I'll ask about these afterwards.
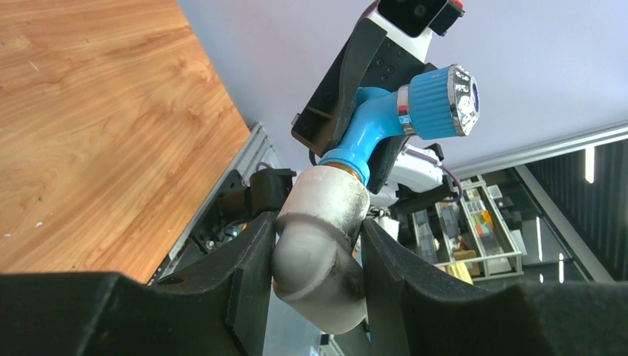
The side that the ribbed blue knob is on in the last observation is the right.
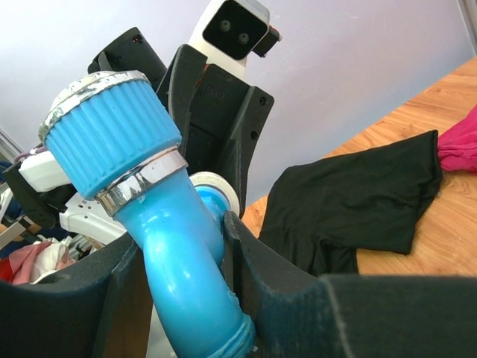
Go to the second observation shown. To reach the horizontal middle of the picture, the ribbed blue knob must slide right.
